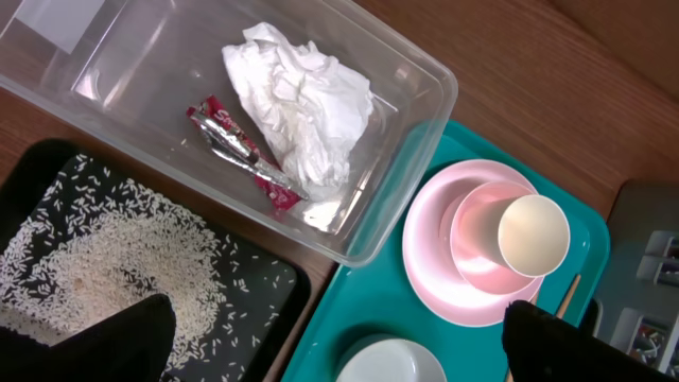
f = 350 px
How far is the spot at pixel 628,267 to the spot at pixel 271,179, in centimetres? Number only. 42
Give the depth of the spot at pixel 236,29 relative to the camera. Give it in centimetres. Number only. 35
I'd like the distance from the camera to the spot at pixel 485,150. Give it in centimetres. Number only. 40
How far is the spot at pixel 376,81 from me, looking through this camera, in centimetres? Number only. 37
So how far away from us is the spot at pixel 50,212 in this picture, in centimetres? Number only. 32
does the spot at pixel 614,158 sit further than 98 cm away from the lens no
